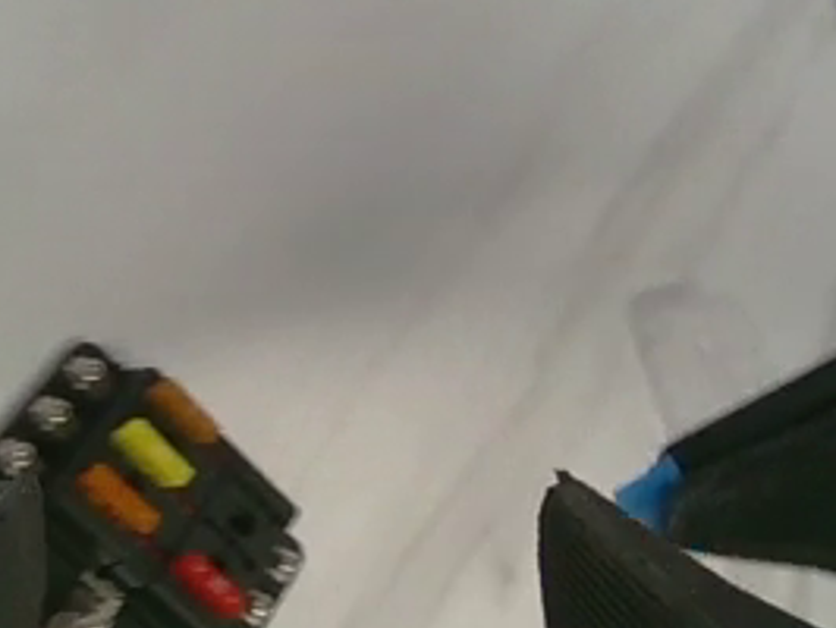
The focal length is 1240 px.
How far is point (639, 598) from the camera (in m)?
0.107
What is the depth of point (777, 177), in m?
0.570
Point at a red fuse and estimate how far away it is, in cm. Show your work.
Position in the image: (202, 579)
Opposite edges: (179, 555), (241, 617)
Span in pixels = sqrt((241 - 179)^2 + (617 - 555)^2) = 88 px
Physical span ≈ 2.1 cm
Distance from the camera = focal length * physical span / span in pixels = 1240 * 2.1 / 88 = 29.6 cm
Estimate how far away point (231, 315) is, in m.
0.352
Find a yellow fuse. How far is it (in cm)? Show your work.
Position in the image: (139, 438)
Opposite edges: (124, 426), (181, 484)
Span in pixels = sqrt((181 - 124)^2 + (484 - 426)^2) = 81 px
Physical span ≈ 1.9 cm
Distance from the camera = focal length * physical span / span in pixels = 1240 * 1.9 / 81 = 29.1 cm
